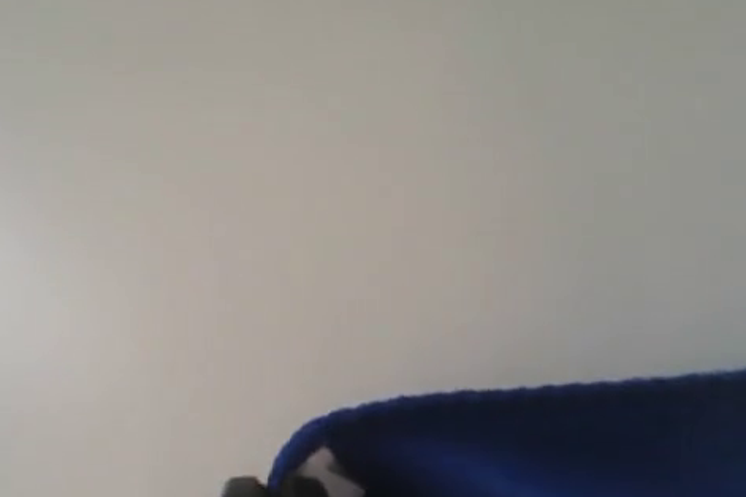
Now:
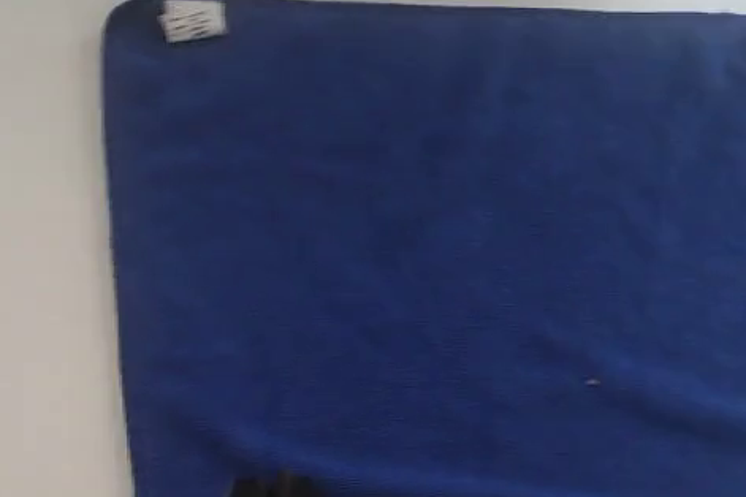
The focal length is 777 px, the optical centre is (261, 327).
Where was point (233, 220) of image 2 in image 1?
out of view
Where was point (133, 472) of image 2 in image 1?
out of view
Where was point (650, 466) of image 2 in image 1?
out of view
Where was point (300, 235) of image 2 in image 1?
out of view
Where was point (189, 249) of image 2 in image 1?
out of view
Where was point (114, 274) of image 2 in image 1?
out of view
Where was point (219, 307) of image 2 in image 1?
out of view
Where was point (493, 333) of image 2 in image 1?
out of view
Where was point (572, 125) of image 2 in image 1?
out of view
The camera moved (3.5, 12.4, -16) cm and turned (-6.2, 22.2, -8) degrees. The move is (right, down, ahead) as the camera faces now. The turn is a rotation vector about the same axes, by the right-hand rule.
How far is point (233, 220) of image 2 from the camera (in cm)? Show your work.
In image 1: out of view, so can't triangulate
Depth by eye ≈ 32.9 cm
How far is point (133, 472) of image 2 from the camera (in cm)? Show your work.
In image 1: out of view, so can't triangulate
Depth by eye ≈ 29.1 cm
